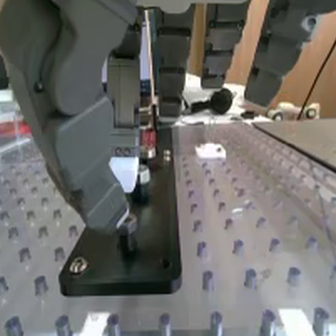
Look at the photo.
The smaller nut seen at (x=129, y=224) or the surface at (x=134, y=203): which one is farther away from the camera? surface at (x=134, y=203)
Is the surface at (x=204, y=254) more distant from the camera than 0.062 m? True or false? True
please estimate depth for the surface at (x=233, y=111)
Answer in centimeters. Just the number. 119
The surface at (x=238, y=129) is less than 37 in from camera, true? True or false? True
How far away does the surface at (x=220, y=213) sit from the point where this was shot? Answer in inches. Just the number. 8
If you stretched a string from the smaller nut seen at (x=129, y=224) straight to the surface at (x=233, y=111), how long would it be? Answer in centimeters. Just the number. 113
